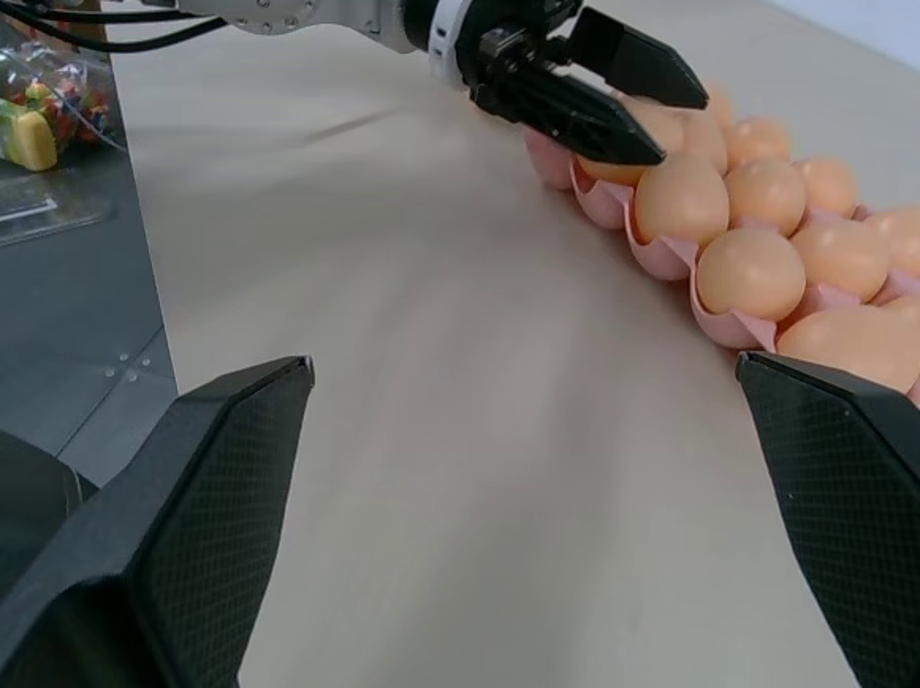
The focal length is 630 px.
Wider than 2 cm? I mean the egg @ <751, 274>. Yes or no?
Yes.

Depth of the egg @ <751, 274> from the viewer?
Roughly 23.1 cm from the viewpoint.

